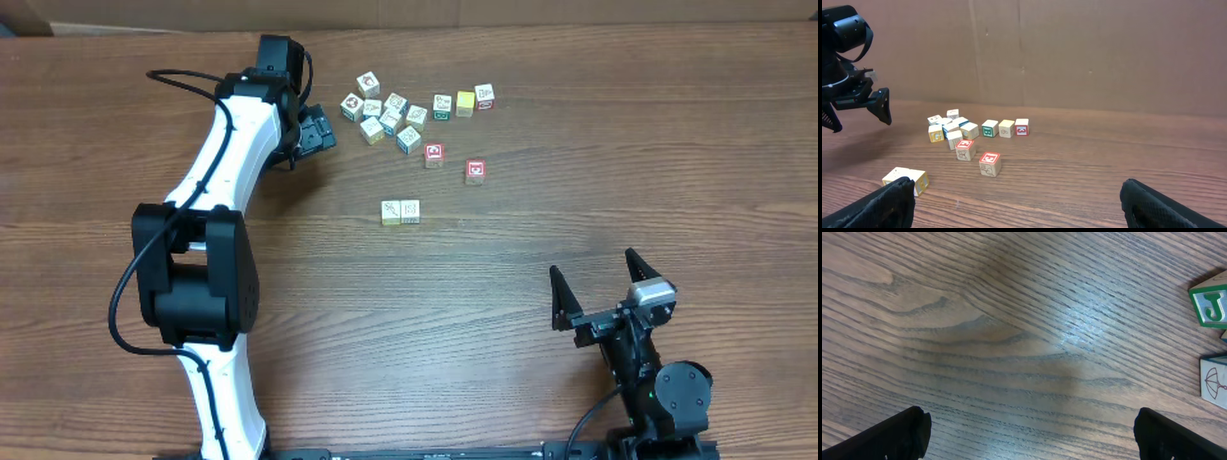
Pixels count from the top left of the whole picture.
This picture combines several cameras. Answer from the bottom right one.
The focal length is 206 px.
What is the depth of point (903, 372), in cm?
15.2
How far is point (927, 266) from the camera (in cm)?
14.1
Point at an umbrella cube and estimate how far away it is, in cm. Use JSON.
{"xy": [1213, 379], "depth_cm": 13.9}
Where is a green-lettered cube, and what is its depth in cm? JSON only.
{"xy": [1208, 303], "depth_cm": 12.9}
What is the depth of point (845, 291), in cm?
14.4
